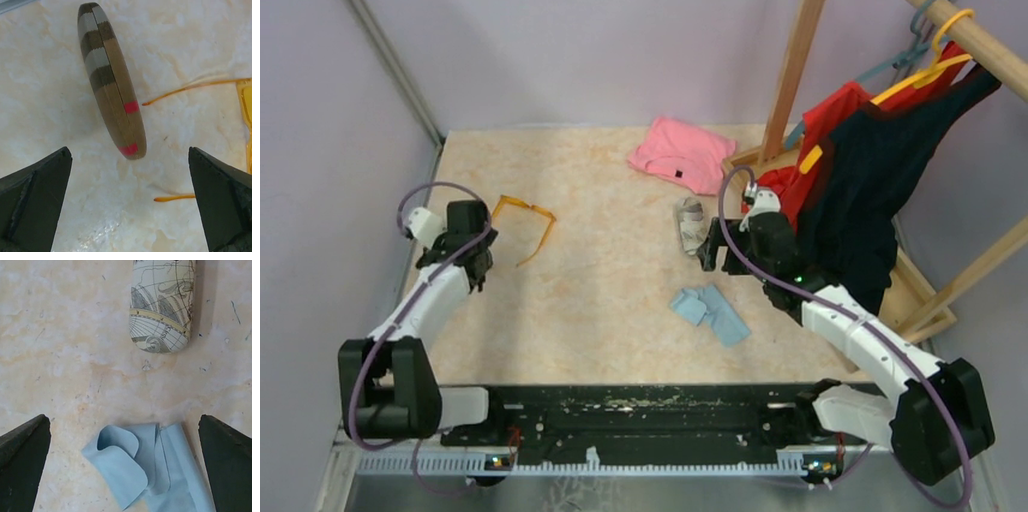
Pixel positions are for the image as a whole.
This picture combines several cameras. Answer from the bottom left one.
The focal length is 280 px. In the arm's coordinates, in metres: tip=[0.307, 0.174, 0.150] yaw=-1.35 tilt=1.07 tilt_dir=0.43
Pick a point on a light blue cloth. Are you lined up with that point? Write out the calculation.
Light blue cloth: at (148, 483)
Spot straight below the gripper: (175, 423)
Offset right in the image ≈ -0.027 m
Offset up in the image ≈ -0.057 m
Image right, in the arm's axes = (cos(yaw), sin(yaw)) = (cos(-1.35), sin(-1.35)) = (0.219, -0.976)
Image up, in the arm's axes = (-sin(yaw), cos(yaw)) = (0.976, 0.219)
Move = offset right × image right + offset up × image up = -0.027 × (0.219, -0.976) + (-0.057) × (0.976, 0.219) = (-0.062, 0.014) m
Target = tip + move = (0.307, 0.174) + (-0.062, 0.014) = (0.245, 0.188) m
Length of the move = √((-0.062)² + 0.014²) = 0.064 m
Lined up (within 0.02 m)? 0.064 ≥ 0.02, so no
